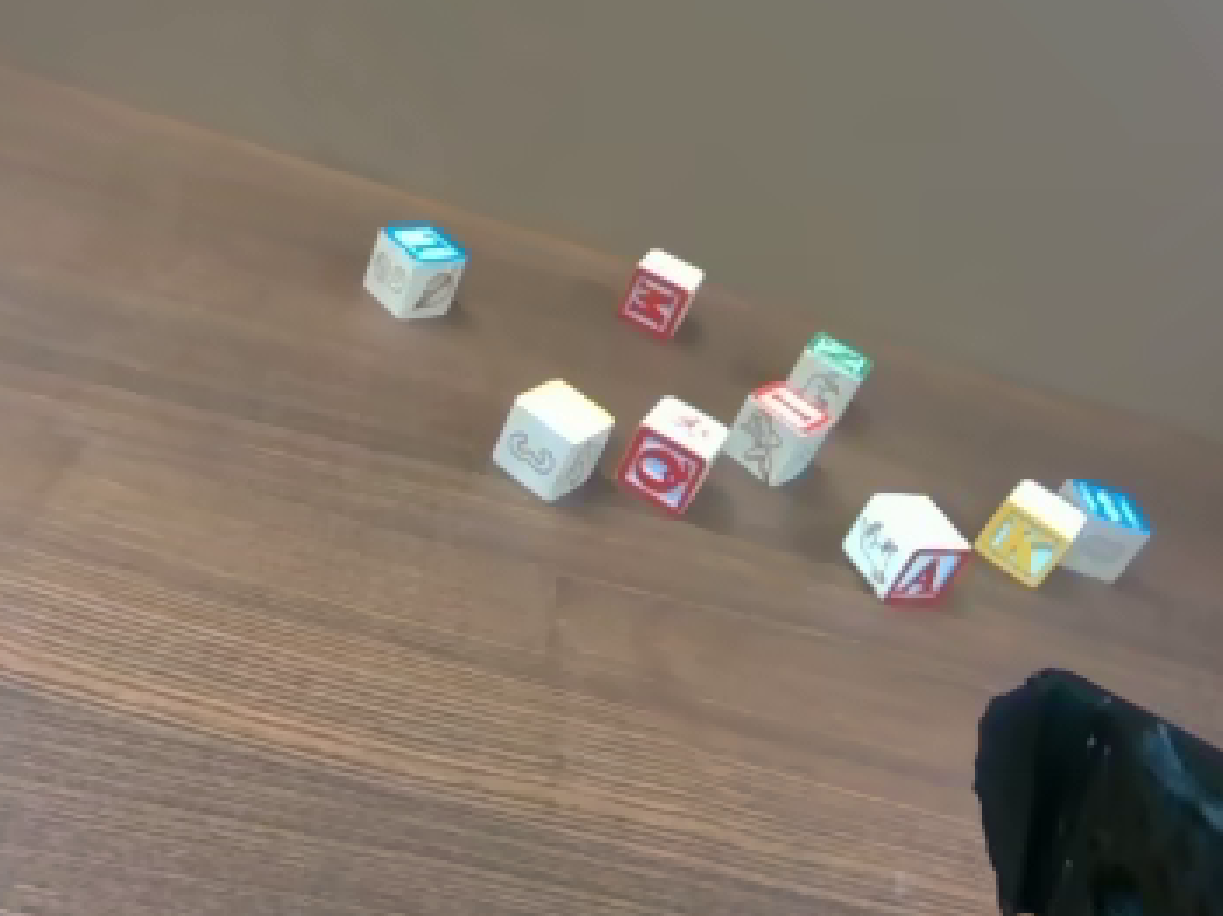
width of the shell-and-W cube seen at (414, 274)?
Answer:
4 centimetres
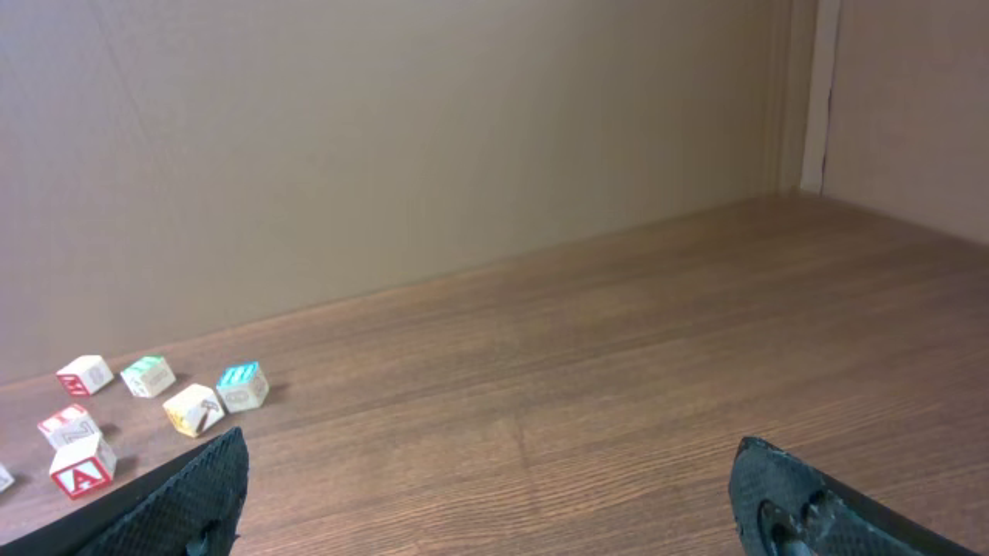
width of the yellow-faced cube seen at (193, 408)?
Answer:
4 centimetres
